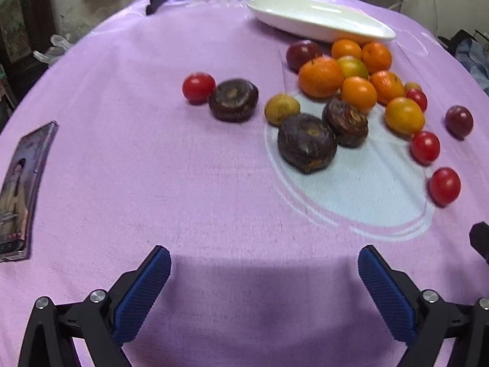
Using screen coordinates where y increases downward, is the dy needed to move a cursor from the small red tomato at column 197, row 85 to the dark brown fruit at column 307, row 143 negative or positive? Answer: positive
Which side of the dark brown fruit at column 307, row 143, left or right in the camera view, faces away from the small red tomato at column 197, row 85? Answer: right
